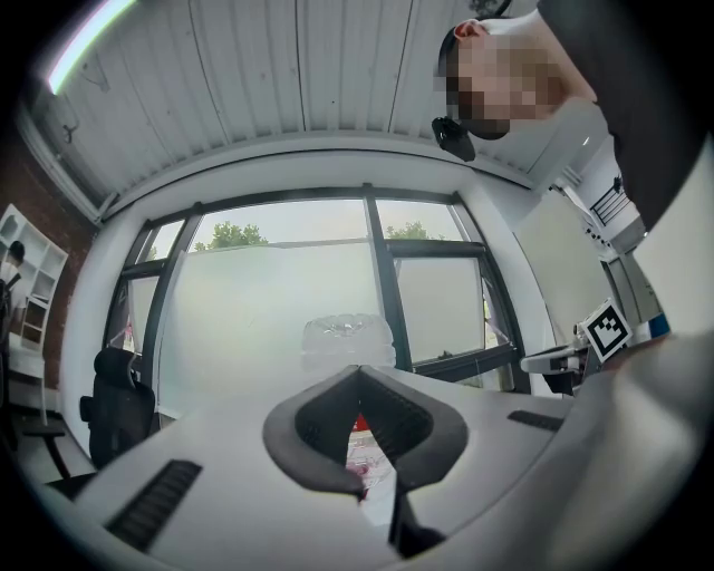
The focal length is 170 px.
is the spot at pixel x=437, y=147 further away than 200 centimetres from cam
no
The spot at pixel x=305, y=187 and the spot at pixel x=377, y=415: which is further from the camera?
the spot at pixel x=305, y=187
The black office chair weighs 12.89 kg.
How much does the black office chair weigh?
The black office chair weighs 12.89 kg.
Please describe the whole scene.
This is an indoor room seen through a wide, rounded lens, with a pale ribbed ceiling and big dark-framed windows. A gripper with dark jaws fills the foreground, and a person in a dark cap leans in from the upper right. A black office chair and white shelving stand on the left.
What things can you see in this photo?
I can see a gripper with dark jaws, large windows, a black office chair, a white shelf, a black-and-white square marker, a clear plastic object and people.
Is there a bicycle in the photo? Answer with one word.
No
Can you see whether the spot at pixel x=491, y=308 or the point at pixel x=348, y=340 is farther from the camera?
the spot at pixel x=491, y=308
